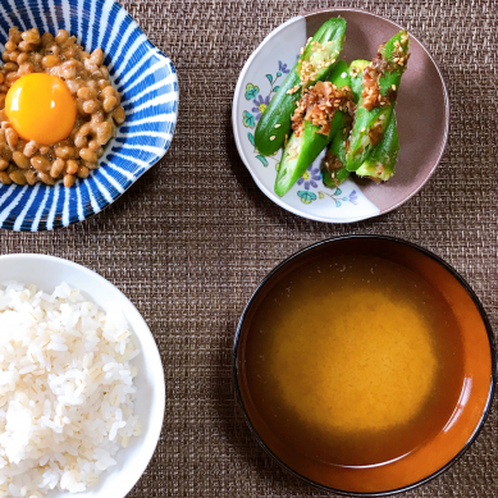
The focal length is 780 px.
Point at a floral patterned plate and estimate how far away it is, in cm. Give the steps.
Location: (410, 117)
Edge pixels: (243, 71), (435, 165)
Size in the image = √((435 − 243)² + (165 − 71)²) = 214 px
Physical size ≈ 10.8 cm
Depth = focal length × physical size / size in the image = 780 × 10.8 / 214 = 39.4 cm
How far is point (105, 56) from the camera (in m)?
0.388
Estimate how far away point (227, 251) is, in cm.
40.4
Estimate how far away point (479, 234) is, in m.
0.411
